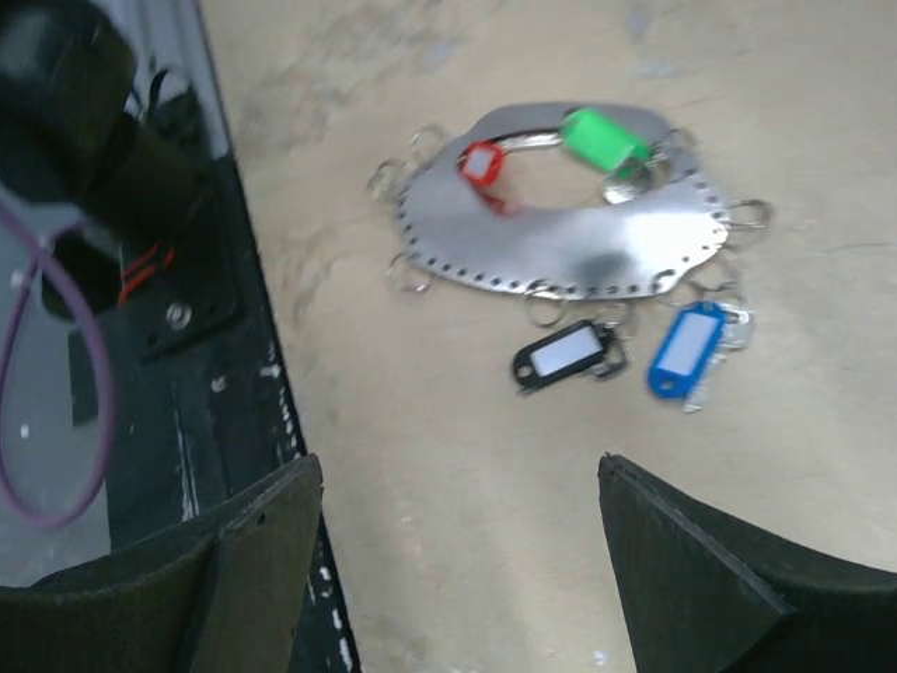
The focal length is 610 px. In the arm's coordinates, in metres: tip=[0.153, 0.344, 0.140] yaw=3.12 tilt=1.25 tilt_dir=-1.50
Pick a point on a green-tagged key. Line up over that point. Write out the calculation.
Green-tagged key: pixel (594, 136)
Going straight down, the gripper lands at: (545, 521)
Gap right in the image: about 0.038 m
Gap up in the image: about 0.189 m
Image right, in the arm's axes = (cos(yaw), sin(yaw)) = (cos(3.12), sin(3.12)) = (-1.000, 0.022)
Image up, in the arm's axes = (-sin(yaw), cos(yaw)) = (-0.022, -1.000)
Move = gap right * image right + gap up * image up = 0.038 * (-1.000, 0.022) + 0.189 * (-0.022, -1.000) = (-0.042, -0.188) m
Target = tip + move = (0.153, 0.344) + (-0.042, -0.188) = (0.111, 0.156) m
Length of the move = sqrt((-0.042)^2 + (-0.188)^2) = 0.193 m
Already lined up (within 0.02 m)? 0.193 >= 0.02, so no
